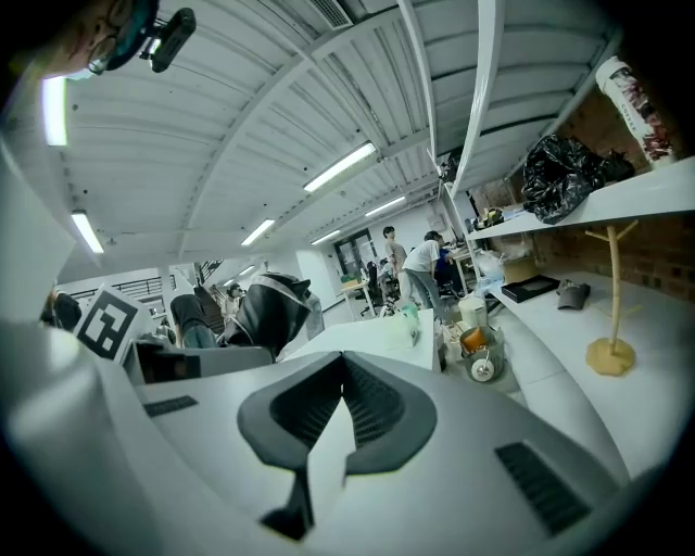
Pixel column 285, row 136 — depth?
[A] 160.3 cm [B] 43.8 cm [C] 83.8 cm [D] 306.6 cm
A
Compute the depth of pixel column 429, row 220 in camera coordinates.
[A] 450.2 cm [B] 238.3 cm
A
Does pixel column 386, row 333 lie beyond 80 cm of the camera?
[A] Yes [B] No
B
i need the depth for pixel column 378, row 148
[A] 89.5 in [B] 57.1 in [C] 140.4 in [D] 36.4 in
A
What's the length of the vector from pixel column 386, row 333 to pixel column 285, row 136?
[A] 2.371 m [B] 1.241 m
A
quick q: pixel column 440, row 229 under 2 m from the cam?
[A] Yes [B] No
B
